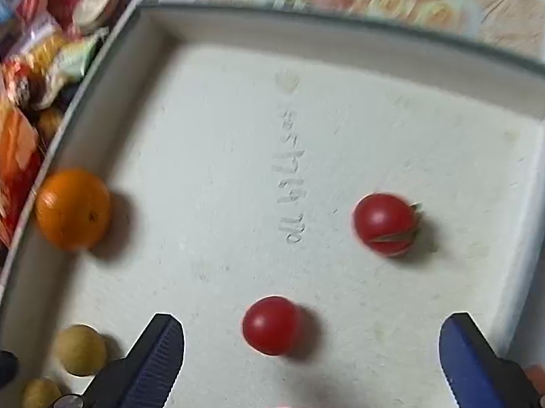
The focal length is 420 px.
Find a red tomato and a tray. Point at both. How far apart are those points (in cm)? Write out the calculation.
Red tomato: pixel (269, 326), depth: about 14.1 cm
Tray: pixel (201, 109), depth: about 19.7 cm
Gap across the image: about 9.9 cm
Depth gap = 19.7 - 14.1 = 5.6 cm
Distance = sqrt(gap across the image^2 + depth gap^2) = sqrt(9.9^2 + 5.6^2) = 11.4 cm
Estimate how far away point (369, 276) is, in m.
0.155
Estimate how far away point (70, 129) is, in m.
0.183
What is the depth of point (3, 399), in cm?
17.3
